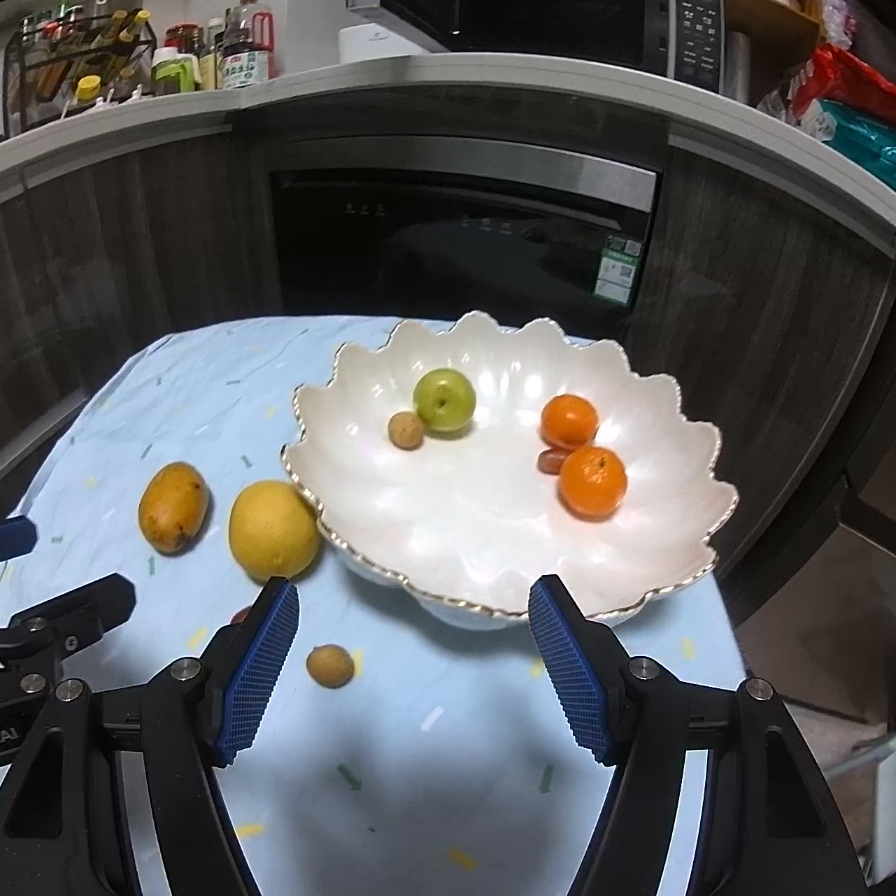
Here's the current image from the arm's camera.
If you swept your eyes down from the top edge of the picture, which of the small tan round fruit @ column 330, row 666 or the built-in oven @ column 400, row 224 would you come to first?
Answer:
the built-in oven
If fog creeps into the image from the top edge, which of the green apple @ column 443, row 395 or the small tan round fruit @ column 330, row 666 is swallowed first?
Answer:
the green apple
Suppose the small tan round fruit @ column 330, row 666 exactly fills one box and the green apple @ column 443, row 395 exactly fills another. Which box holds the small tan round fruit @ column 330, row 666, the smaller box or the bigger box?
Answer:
the smaller box
